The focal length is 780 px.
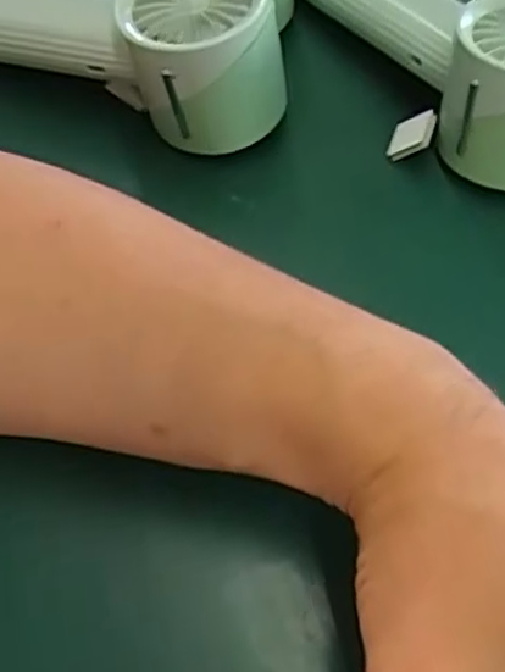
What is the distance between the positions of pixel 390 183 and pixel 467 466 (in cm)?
18.7

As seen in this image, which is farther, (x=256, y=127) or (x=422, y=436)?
(x=256, y=127)

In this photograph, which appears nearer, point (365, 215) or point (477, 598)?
point (477, 598)

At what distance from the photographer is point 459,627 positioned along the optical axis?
177mm

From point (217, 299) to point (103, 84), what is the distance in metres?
0.169

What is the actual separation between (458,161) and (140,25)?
0.466ft

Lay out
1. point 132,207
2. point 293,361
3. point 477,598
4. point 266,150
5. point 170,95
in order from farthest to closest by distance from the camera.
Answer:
point 266,150
point 170,95
point 132,207
point 293,361
point 477,598

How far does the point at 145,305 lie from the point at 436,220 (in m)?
0.171

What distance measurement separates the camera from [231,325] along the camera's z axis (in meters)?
0.212

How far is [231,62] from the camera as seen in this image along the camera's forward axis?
0.293m

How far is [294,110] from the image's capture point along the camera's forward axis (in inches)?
13.47

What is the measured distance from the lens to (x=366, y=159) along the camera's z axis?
346 millimetres

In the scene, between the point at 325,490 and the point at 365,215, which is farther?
the point at 365,215

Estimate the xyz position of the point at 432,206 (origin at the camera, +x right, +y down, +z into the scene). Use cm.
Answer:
(8.1, -5.8, 34.2)

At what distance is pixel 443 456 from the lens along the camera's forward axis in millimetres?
191

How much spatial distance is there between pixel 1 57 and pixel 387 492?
0.269m

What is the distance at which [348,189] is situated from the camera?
345mm

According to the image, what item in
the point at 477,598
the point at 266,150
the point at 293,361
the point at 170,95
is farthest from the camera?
the point at 266,150

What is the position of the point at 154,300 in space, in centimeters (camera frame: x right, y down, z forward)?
(-2.7, -1.0, 21.9)

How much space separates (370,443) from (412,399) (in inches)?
0.63

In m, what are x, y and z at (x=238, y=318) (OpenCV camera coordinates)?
(-0.004, -0.005, 0.212)

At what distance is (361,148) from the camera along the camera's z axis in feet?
1.135

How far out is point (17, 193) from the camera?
0.238 meters
